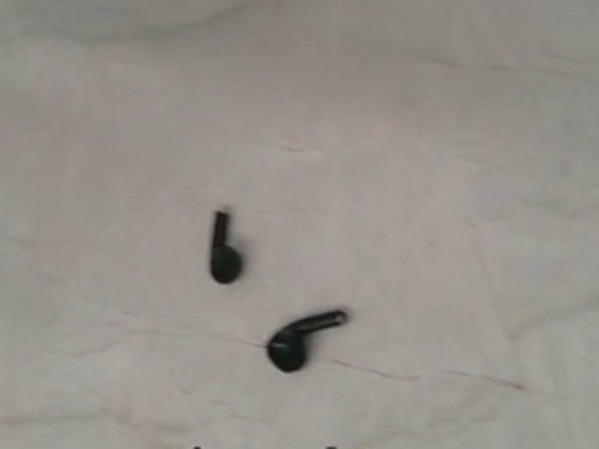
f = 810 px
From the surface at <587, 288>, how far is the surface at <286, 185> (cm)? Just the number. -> 12.1
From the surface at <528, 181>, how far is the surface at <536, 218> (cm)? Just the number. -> 1.4
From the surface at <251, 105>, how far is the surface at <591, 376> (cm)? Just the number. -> 17.2
